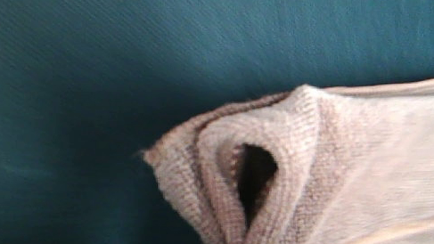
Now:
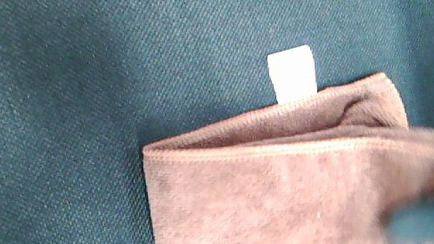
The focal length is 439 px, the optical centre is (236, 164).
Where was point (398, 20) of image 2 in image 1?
out of view
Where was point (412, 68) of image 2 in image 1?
out of view
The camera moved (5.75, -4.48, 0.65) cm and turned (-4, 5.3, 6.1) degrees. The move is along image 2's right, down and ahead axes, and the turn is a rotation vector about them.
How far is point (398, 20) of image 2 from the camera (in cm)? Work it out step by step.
Same point in image 1: out of view, so can't triangulate
Depth ≈ 27.3 cm
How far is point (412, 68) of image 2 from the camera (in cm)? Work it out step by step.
Same point in image 1: out of view, so can't triangulate
Depth ≈ 27.8 cm
